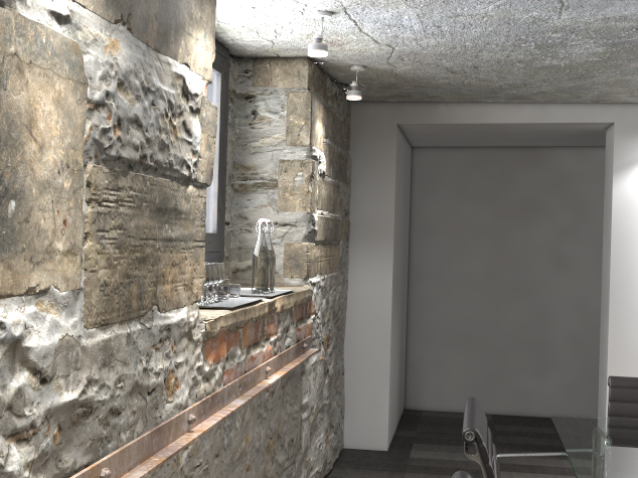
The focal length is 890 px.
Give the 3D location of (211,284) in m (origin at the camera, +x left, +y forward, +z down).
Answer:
(0.35, 2.93, 0.15)

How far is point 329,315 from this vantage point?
482 centimetres

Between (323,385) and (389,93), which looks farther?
(389,93)

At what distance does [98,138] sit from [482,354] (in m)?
5.32

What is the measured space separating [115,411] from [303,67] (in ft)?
8.38

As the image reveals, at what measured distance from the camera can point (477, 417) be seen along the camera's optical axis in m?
2.44

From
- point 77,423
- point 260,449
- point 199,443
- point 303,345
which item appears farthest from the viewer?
point 303,345

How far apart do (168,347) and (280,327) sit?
1290 millimetres

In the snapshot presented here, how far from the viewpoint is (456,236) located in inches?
266

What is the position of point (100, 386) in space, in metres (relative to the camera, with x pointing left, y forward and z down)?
(0.45, 1.84, 0.30)

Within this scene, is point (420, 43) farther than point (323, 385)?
No

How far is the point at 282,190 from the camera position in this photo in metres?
4.22

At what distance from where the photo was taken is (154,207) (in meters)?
2.14

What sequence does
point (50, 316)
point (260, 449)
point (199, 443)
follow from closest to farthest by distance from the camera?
point (50, 316) < point (199, 443) < point (260, 449)

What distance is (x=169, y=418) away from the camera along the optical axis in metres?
2.25

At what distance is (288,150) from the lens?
13.8ft

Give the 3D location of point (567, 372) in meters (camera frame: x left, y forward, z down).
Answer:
(-1.85, 6.62, 1.00)

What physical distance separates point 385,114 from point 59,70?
3.97 meters

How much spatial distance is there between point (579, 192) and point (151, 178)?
5072 millimetres

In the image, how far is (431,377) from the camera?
268 inches

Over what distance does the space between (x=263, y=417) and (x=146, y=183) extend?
1.50 metres

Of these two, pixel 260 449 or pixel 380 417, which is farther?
pixel 380 417

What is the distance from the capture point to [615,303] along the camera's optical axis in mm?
5256
